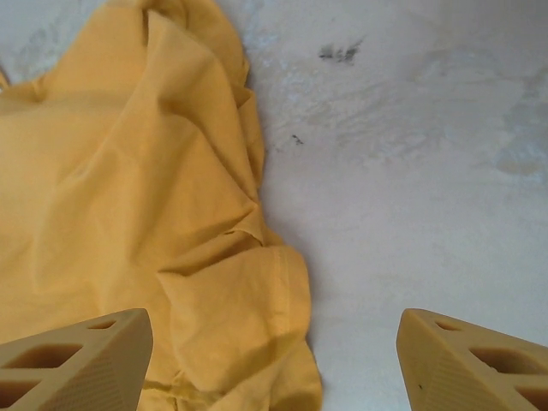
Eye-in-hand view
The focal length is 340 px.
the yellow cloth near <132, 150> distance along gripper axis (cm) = 13.6
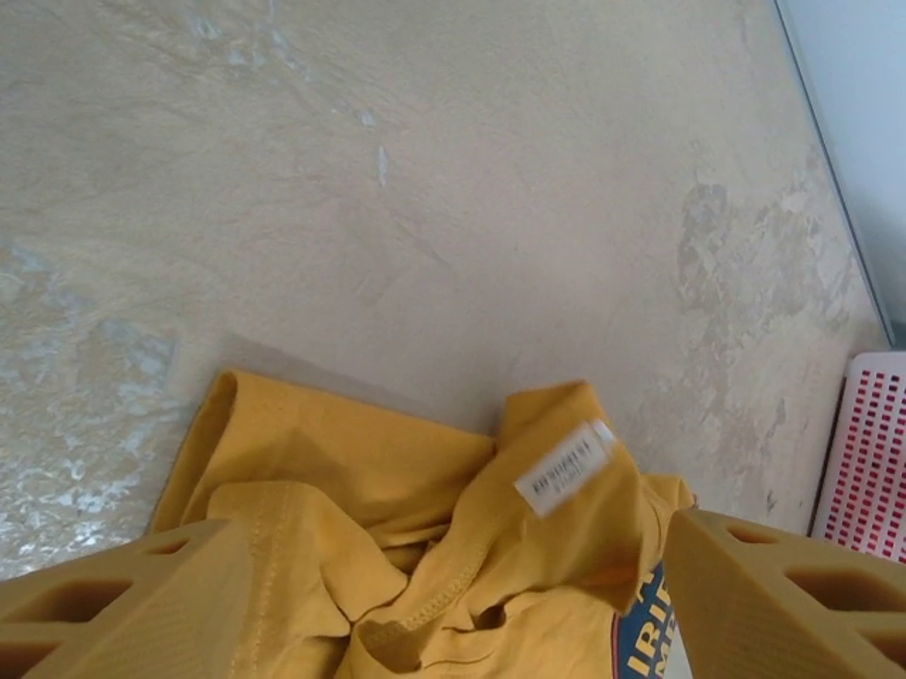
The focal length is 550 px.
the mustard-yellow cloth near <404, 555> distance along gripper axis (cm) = 9.2
